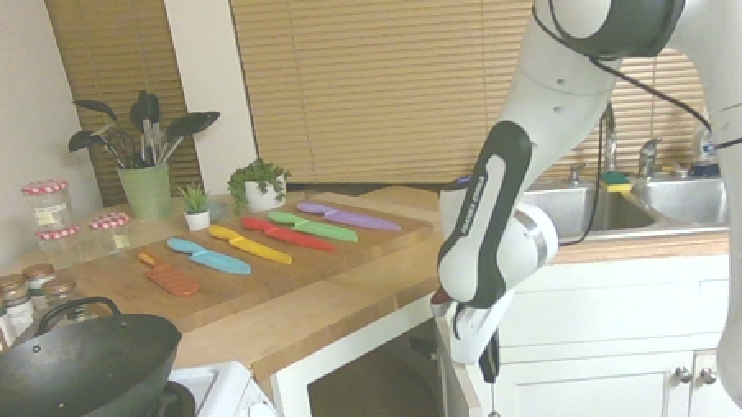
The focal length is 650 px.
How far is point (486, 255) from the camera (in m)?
0.783
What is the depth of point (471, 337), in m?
0.946
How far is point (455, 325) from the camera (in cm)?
92.8
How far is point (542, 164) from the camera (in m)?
0.722
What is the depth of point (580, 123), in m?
0.705
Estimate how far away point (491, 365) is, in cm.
104.8
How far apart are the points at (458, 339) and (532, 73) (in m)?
0.404
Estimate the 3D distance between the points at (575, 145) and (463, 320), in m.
0.316
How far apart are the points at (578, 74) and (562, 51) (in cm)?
2.9
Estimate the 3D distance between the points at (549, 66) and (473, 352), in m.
0.440
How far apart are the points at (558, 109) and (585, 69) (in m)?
0.049
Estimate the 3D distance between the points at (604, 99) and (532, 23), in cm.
11.1
